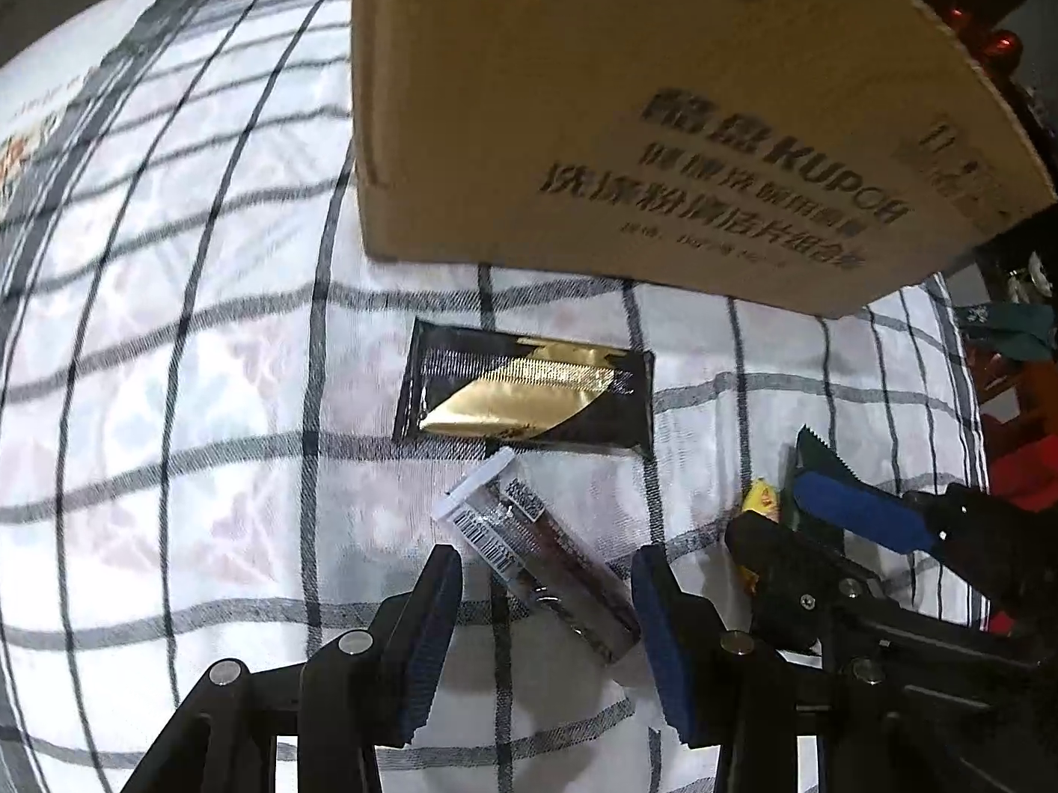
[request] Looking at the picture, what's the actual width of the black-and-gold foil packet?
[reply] Close to 0.034 m.
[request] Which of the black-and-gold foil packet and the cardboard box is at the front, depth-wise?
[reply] The cardboard box, I think.
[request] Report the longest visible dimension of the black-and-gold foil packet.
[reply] It measures roughly 0.085 m.
